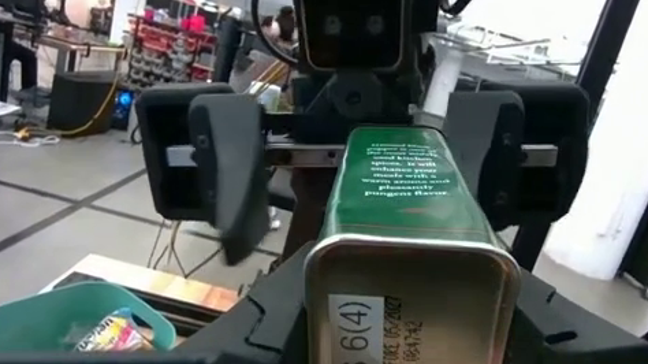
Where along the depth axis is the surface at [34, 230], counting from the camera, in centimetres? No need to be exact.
roughly 264 centimetres
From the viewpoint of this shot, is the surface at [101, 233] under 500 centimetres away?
yes
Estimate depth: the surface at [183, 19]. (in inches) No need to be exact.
roughly 202 inches
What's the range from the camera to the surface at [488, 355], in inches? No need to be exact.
roughly 3 inches
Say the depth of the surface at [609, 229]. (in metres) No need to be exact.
roughly 4.11 metres
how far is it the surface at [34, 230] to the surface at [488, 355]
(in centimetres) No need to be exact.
roughly 311 centimetres
